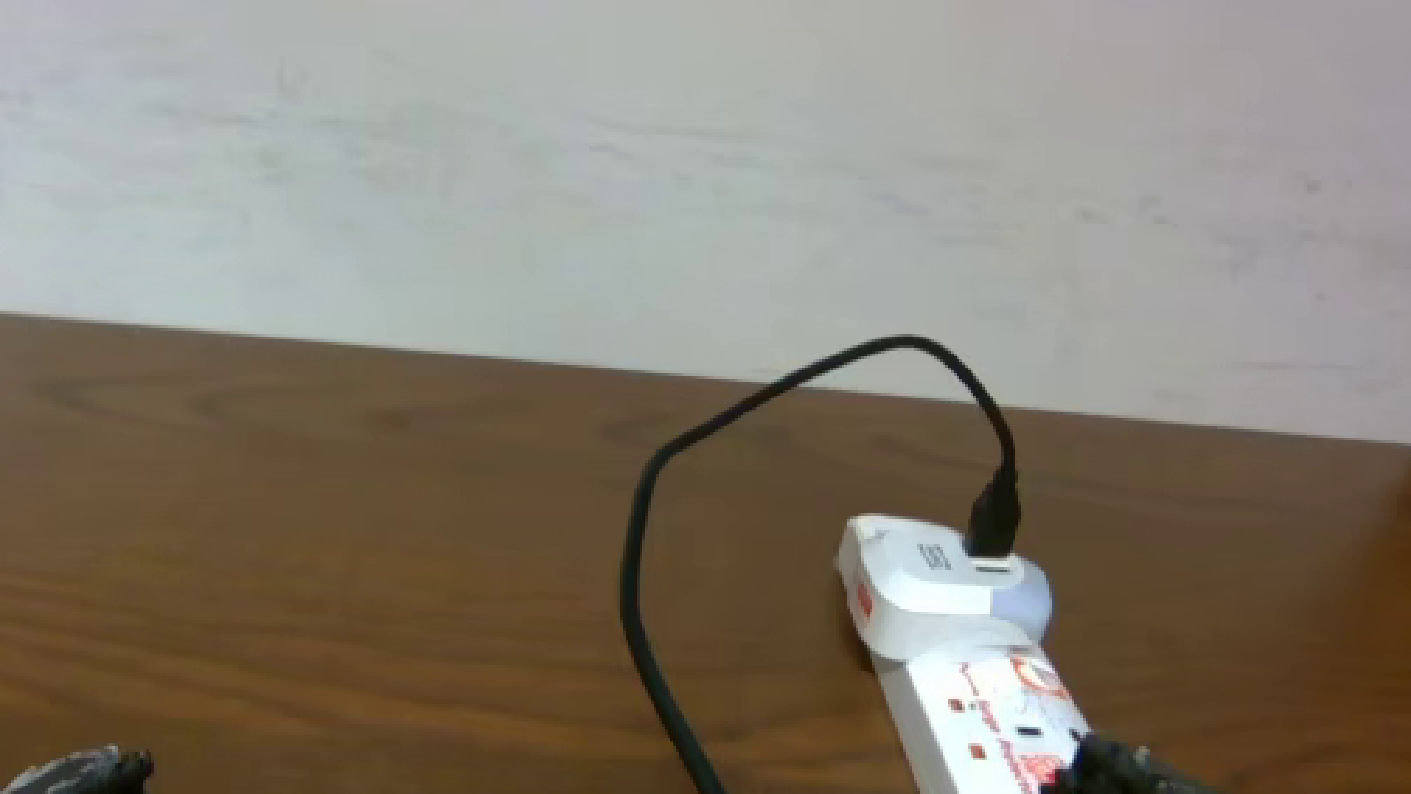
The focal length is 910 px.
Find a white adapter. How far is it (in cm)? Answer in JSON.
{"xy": [946, 607], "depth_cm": 32.9}
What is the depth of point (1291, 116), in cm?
50.9
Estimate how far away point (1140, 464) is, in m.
0.553
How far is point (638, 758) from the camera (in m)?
0.319
